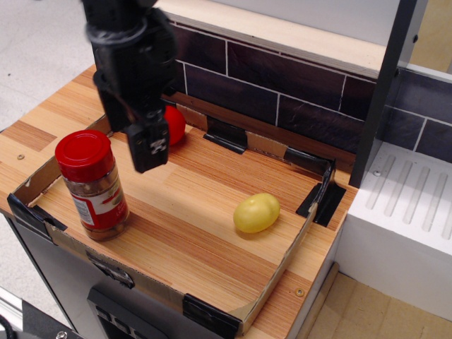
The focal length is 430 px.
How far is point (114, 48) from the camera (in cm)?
27.8
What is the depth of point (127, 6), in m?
0.264
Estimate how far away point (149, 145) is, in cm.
31.5
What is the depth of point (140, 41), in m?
0.285
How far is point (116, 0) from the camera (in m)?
0.257
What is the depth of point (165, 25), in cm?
28.7
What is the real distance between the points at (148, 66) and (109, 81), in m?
0.034
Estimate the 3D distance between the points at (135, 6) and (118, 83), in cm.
5.5
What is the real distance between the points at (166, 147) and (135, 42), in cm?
8.2
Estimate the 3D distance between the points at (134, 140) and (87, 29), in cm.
7.9
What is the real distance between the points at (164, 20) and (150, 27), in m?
0.012
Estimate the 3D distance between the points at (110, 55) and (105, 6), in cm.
3.2
